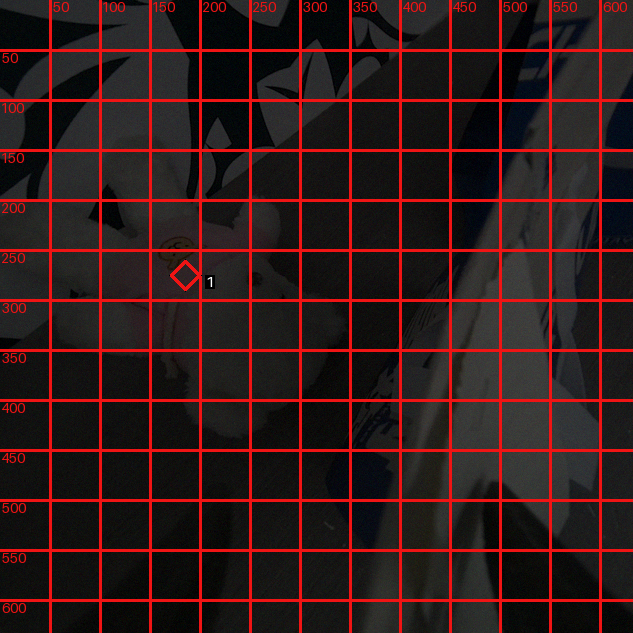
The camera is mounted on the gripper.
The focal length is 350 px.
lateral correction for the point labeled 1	Left: 0.13 m
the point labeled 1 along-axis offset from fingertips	0.20 m
